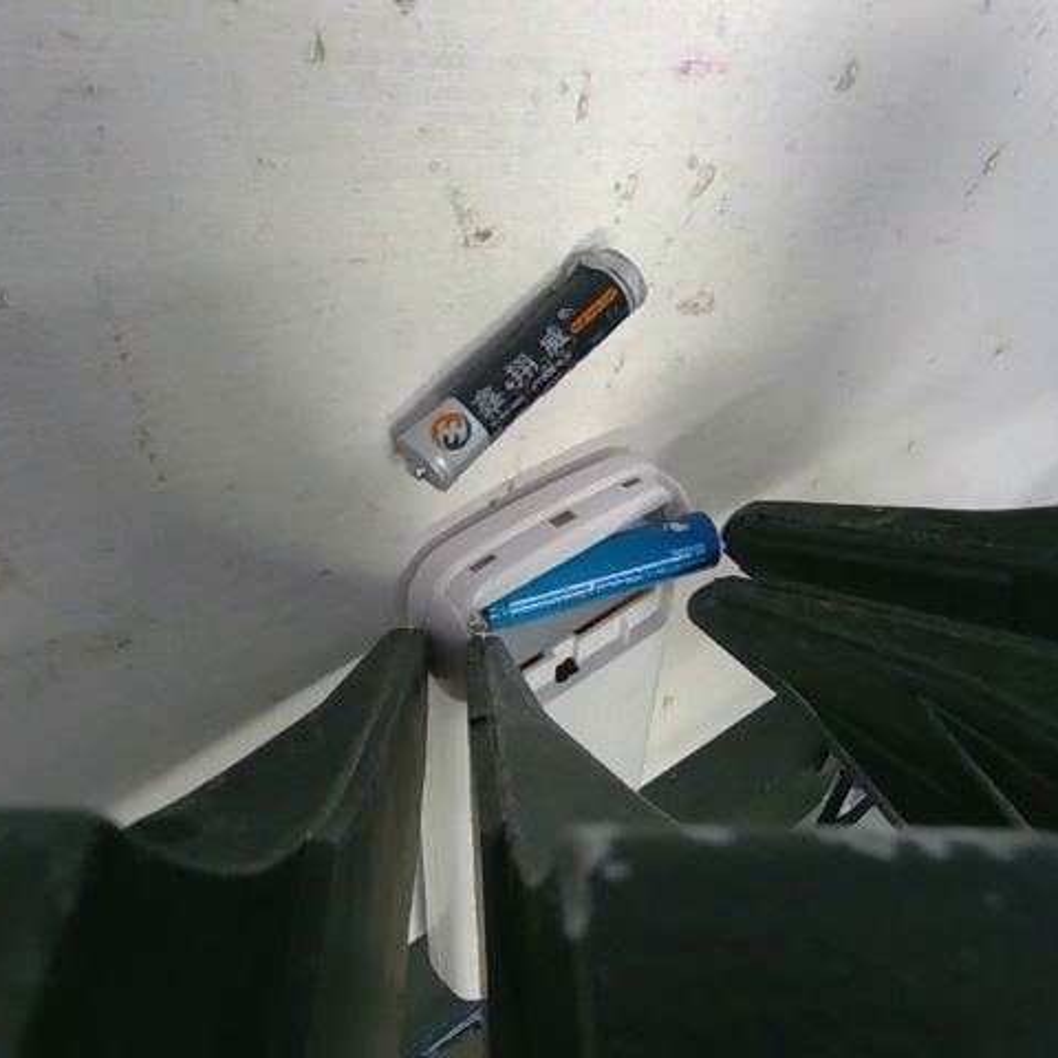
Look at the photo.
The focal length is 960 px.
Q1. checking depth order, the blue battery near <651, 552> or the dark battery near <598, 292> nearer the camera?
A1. the dark battery

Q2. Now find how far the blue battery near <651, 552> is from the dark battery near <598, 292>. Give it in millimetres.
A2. 47 mm

